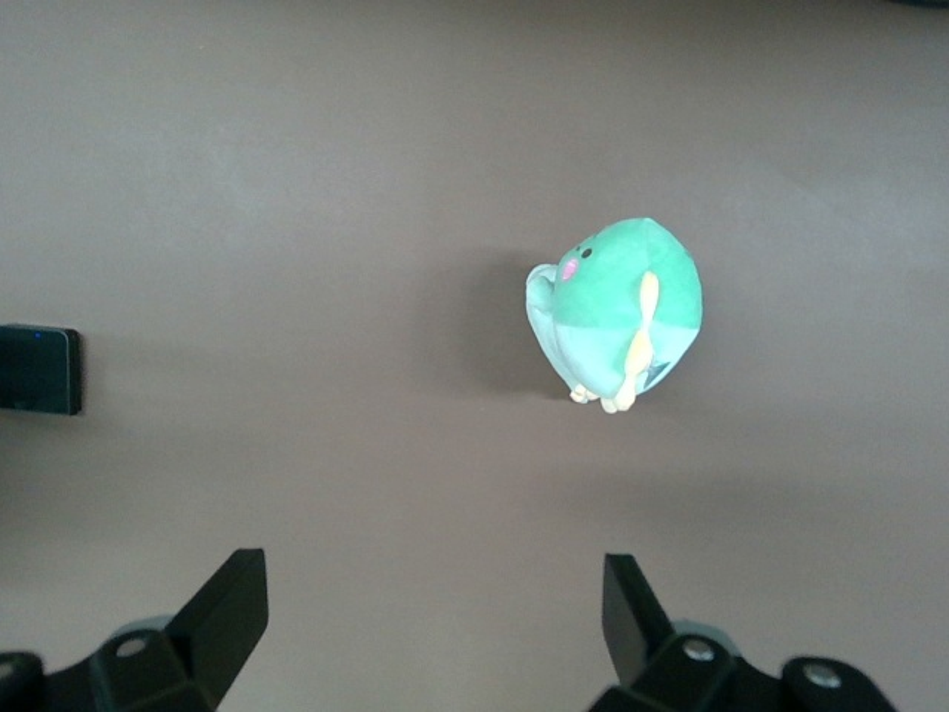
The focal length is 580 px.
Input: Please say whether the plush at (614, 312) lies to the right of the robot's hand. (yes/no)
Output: yes
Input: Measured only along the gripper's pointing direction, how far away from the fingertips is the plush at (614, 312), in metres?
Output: around 0.220 metres
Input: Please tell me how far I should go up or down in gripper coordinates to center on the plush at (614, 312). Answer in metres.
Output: 0.065 metres up
